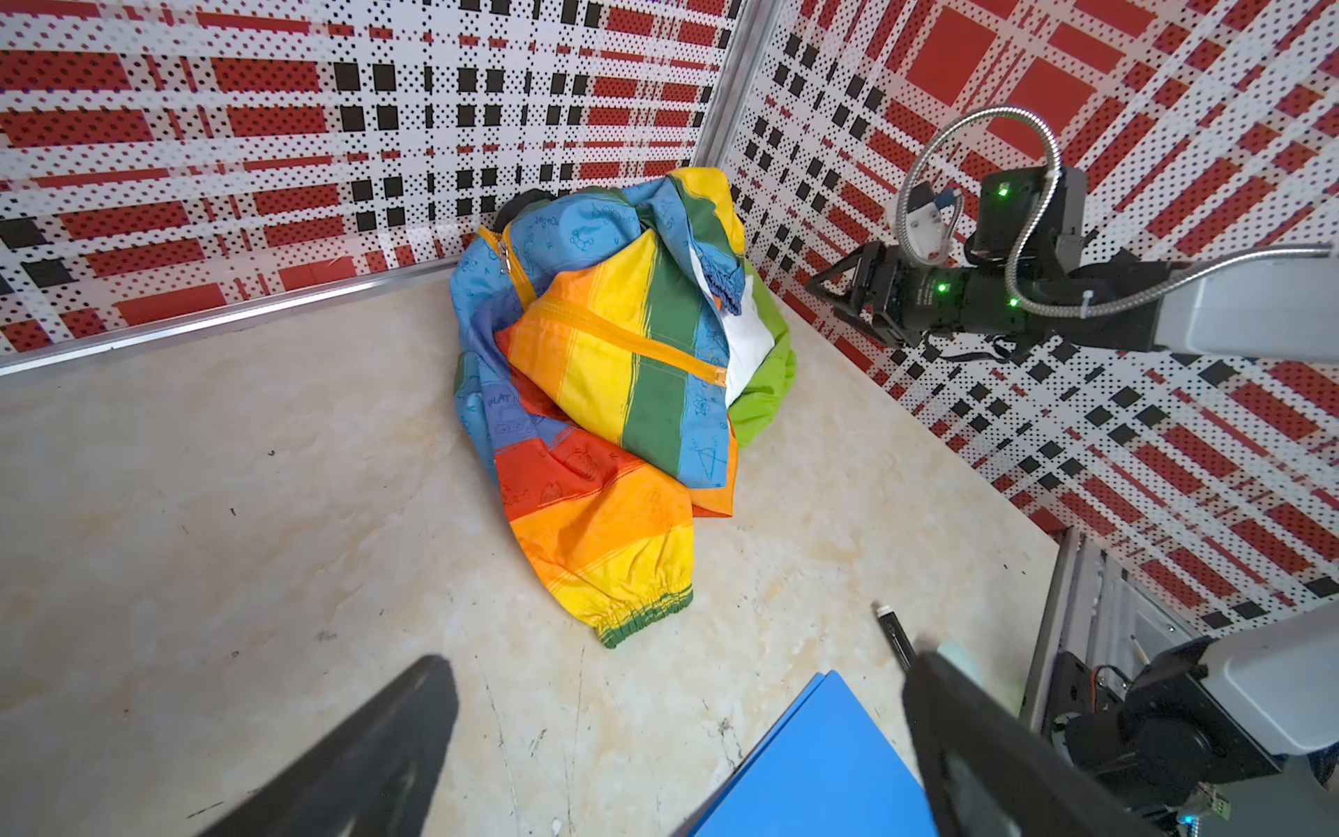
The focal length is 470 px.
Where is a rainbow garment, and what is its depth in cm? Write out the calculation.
Location: (625, 367)
Edges: (553, 201), (692, 542)
Span in the image = √((692 - 553)² + (542 - 201)²) = 368 px
Real span ≈ 31.4 cm
Distance from the camera = focal length × real span / span in the image = 470 × 31.4 / 368 = 40.1 cm
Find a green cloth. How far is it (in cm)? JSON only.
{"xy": [755, 408], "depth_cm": 53.2}
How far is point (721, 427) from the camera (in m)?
0.434
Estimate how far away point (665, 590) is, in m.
0.377
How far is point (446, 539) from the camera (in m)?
0.366
